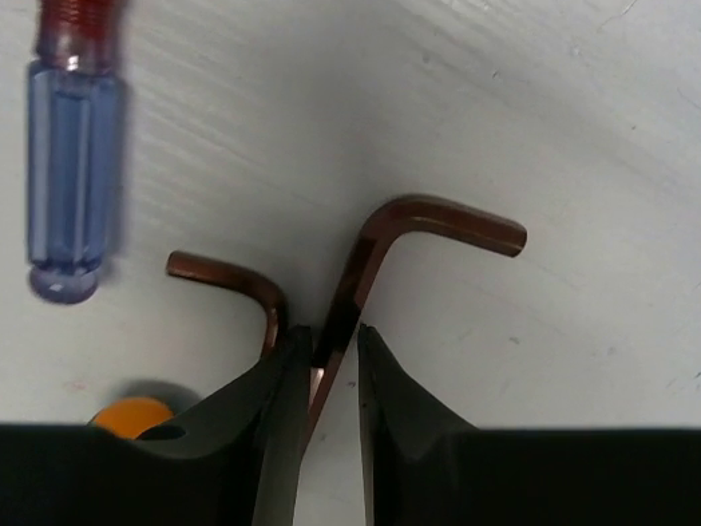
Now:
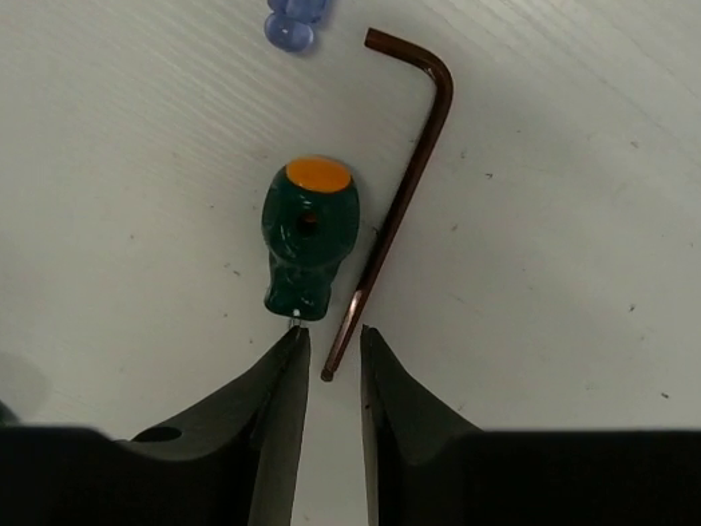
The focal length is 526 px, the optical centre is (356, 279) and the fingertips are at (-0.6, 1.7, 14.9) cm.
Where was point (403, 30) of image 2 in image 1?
[214, 248]
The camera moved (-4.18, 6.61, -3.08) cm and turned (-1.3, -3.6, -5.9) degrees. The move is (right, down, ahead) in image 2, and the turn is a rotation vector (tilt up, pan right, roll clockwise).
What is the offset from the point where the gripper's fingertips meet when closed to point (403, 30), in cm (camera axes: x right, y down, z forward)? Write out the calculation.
In image 1: (214, 248)
Lens distortion: small
Corrected for the turn = (214, 248) rotated by (1.3, 3.6, 5.9) degrees = (253, 224)
Disparity in y = 224 - 30 = 194 px
Pixels from centre = 224 - 279 = -55 px
Depth = (focal length * move down - pixels from centre * move ahead) / disparity = (526 * 6.61 - (-55) * (-3.08)) / 194 = (3476.86 - 169.4) / 194 = 3307.46 / 194 = 17.0 cm
Right of the camera = (x - centre x) * depth / focal length = (403 - 356) * 17.0 / 526 = 1.5 cm
Down from the camera = (y - centre y) * depth / focal length = (30 - 279) * 17.0 / 526 = -8.0 cm
Offset = (right, down, depth) - fingertips = (1.5, -8.0, 17.0) - (-0.6, 1.7, 14.9) = (2.1, -9.7, 2.1) cm
Between the fingers? no
